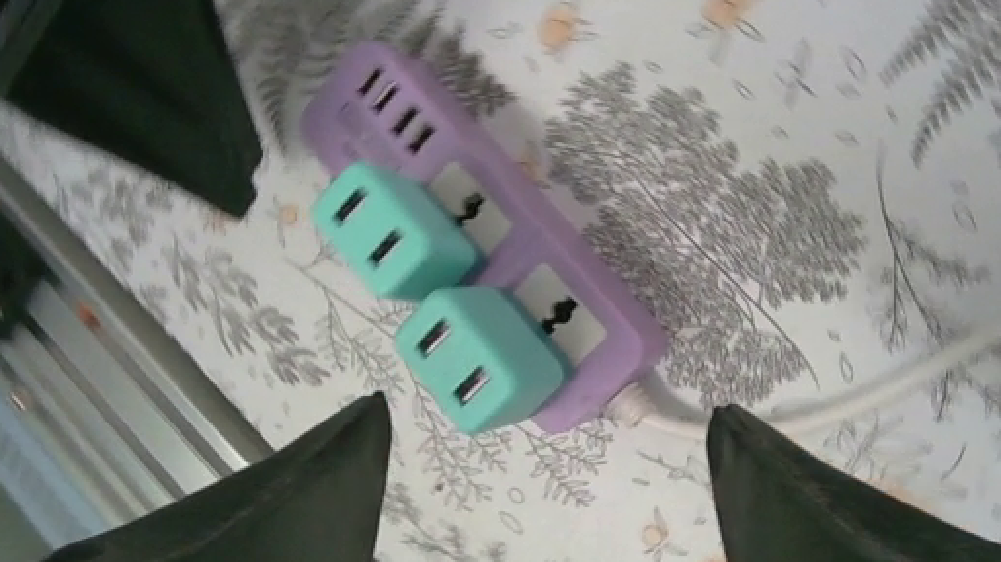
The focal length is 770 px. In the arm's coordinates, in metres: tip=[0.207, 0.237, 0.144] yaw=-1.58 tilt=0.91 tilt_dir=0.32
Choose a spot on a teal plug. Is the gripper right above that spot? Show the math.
Teal plug: at (467, 342)
Where the gripper would land: (695, 364)
Offset right in the picture ≈ -0.048 m
Offset up in the picture ≈ 0.011 m
Picture right, in the arm's axes = (cos(yaw), sin(yaw)) = (cos(-1.58), sin(-1.58)) = (-0.009, -1.000)
Picture up, in the arm's axes = (-sin(yaw), cos(yaw)) = (1.000, -0.009)
Move = offset right × picture right + offset up × picture up = -0.048 × (-0.009, -1.000) + 0.011 × (1.000, -0.009) = (0.011, 0.048) m
New position = tip + move = (0.207, 0.237) + (0.011, 0.048) = (0.218, 0.285) m
Distance to move = √(0.011² + 0.048²) = 0.049 m
Lined up (within 0.02 m)? 0.049 ≥ 0.02, so no
